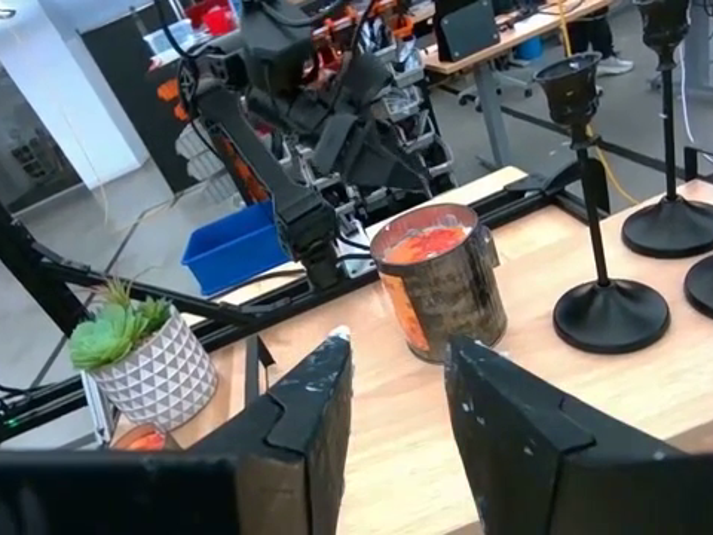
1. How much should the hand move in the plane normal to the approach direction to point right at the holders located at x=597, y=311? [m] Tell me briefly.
It's 0.147 meters right and 0.074 meters down.
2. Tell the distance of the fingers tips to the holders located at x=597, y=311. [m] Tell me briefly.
0.243 meters from the fingertips.
